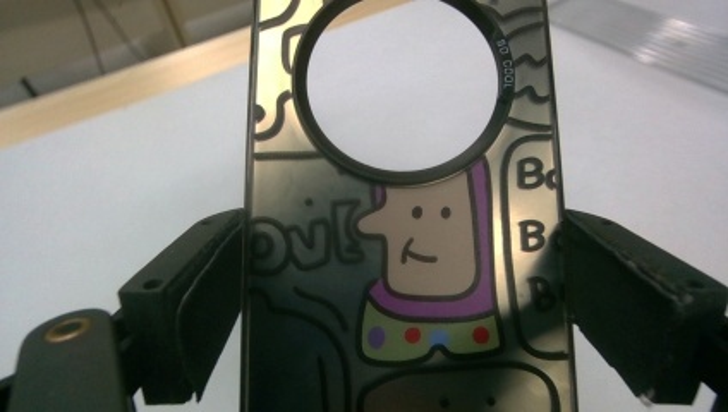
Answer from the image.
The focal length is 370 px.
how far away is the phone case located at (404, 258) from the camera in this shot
~8.3 centimetres.
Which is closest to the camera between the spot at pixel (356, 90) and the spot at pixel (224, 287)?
The spot at pixel (224, 287).
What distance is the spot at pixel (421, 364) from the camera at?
~8.1 centimetres.
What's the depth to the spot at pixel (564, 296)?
~8.4 centimetres.
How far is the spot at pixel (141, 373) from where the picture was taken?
~6.3 centimetres.
